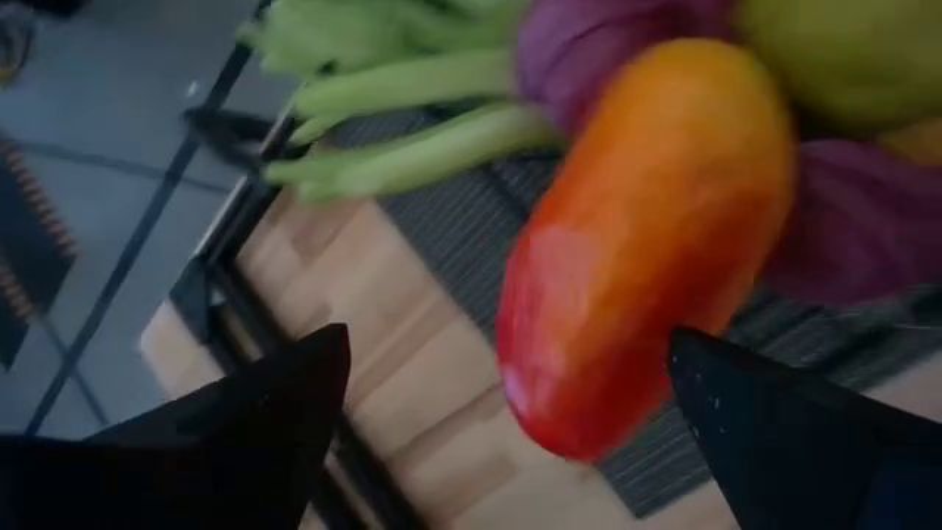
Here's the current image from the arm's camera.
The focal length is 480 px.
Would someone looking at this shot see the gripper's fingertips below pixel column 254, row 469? no
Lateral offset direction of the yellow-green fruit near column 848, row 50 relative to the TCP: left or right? right
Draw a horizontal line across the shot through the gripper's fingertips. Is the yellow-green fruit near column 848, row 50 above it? yes
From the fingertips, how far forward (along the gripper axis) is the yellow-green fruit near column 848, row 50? 3.8cm
